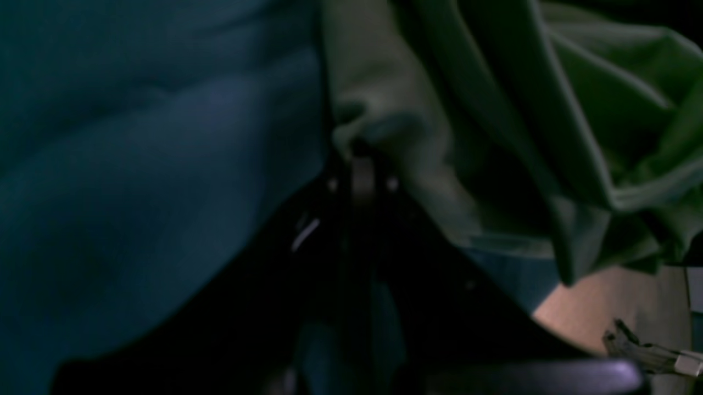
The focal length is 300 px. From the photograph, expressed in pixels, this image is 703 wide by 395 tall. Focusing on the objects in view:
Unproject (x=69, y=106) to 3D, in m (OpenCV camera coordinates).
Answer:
(-0.077, -0.025, 0.079)

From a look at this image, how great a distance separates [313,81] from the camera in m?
0.104

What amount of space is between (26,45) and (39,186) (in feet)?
0.120

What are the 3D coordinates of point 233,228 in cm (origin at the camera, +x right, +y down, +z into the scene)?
(-4.0, 0.9, 9.7)

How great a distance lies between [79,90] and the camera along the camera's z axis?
3.12 inches

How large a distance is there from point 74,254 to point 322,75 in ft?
0.296

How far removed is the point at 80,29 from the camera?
0.258 feet

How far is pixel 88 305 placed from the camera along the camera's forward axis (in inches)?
3.22

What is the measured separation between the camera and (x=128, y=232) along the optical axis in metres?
0.085

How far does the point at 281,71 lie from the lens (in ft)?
0.332

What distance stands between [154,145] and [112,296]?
0.148 ft

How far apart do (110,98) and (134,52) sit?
0.048ft

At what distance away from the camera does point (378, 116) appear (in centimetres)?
9.9

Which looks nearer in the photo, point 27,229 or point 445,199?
point 27,229

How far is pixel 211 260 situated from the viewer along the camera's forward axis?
94 mm

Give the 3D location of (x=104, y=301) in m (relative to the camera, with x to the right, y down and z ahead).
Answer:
(-0.071, 0.028, 0.083)

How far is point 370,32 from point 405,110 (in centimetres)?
3.0

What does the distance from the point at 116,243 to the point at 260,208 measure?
1.60 inches

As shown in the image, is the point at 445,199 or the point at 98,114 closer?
the point at 98,114

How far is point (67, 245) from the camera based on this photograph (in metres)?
0.079
